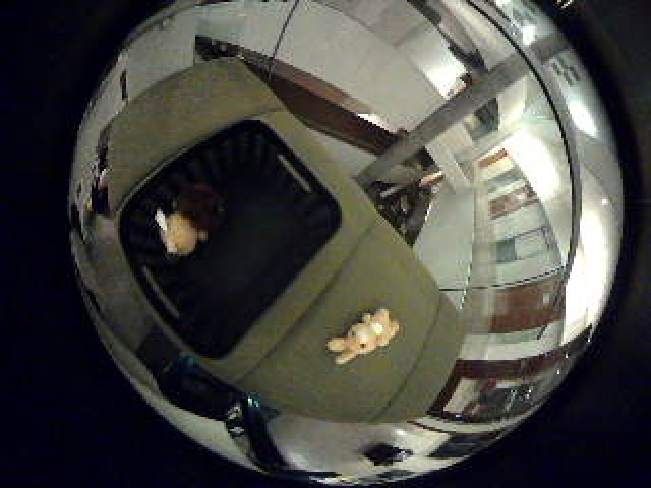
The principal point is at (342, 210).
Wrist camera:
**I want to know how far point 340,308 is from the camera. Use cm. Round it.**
About 38 cm

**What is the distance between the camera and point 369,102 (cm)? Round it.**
About 334 cm

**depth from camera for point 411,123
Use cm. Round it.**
About 370 cm

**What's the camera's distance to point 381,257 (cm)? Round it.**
About 51 cm

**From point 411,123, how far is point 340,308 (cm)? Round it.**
About 468 cm

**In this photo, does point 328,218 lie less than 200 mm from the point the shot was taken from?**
No

